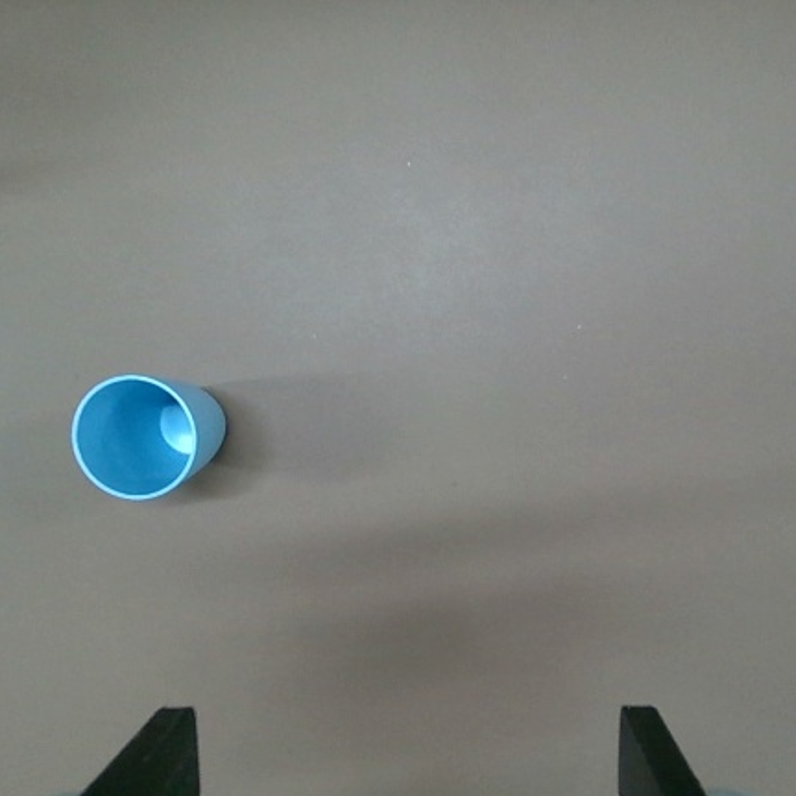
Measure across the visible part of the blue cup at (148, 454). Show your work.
Physical size ≈ 8.7 cm
Edge pixels: (148, 377), (148, 497)
Size in the image = 497 - 377 = 120 px
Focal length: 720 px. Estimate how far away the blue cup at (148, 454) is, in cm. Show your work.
Depth = focal length * physical size / size in the image = 720 * 8.7 / 120 = 52.2 cm
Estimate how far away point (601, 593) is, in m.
0.59
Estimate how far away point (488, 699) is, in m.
0.60
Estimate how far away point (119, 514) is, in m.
0.57
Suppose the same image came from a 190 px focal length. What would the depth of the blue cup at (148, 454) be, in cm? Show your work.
Depth = focal length * physical size / size in the image = 190 * 8.7 / 120 = 13.8 cm
